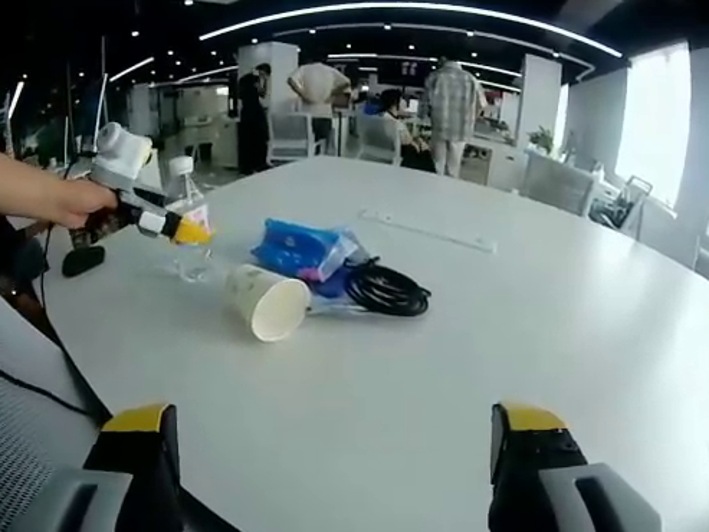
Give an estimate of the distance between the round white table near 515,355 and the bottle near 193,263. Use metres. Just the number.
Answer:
0.480
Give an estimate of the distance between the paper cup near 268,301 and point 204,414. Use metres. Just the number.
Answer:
0.130
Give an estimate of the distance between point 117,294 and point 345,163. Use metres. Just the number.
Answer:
0.948
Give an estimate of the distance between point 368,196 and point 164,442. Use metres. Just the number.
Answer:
0.758
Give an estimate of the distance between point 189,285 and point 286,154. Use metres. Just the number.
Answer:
2.793
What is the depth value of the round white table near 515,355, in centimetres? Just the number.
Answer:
31.7
